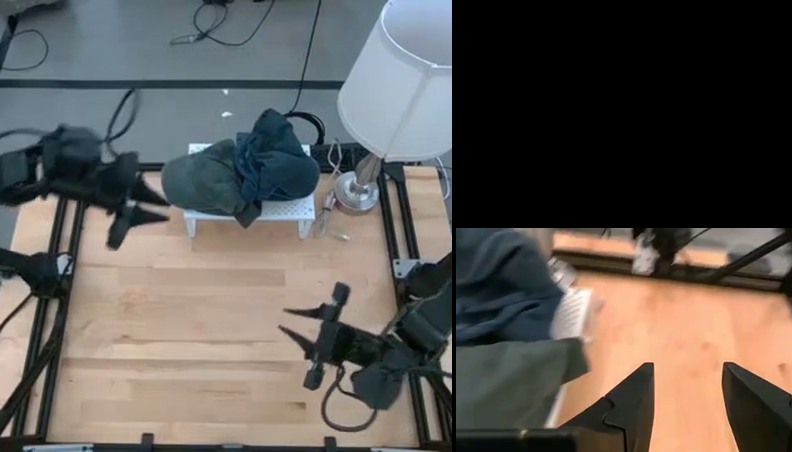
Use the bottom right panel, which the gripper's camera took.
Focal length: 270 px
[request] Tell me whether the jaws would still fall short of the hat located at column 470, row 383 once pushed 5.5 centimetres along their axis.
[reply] Yes.
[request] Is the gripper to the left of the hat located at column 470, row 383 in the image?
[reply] No.
